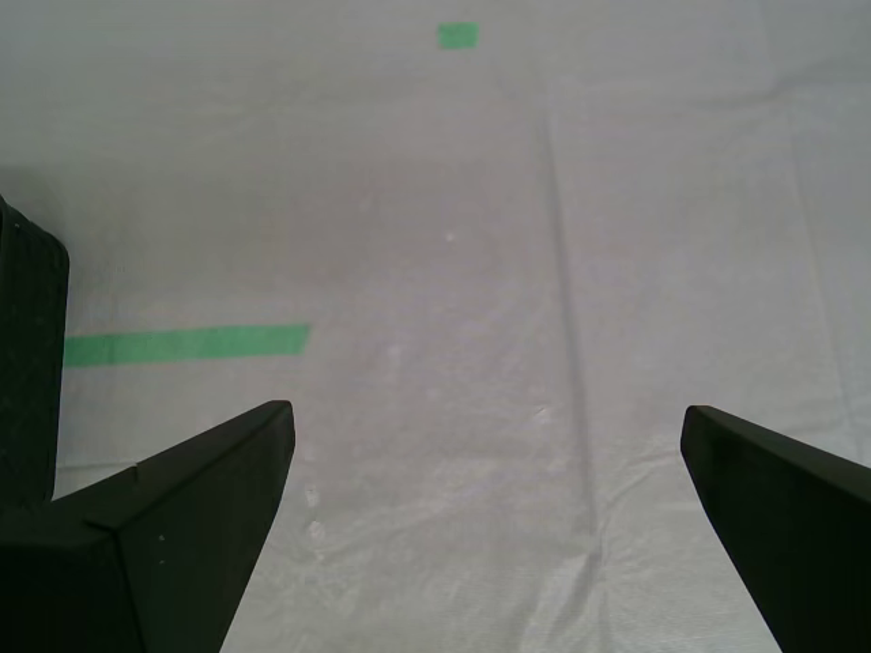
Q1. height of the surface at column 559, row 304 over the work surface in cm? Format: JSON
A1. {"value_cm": 0.0}

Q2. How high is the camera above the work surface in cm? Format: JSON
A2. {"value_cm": 32.4}

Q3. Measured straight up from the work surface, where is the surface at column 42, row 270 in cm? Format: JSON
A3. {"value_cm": 2.4}

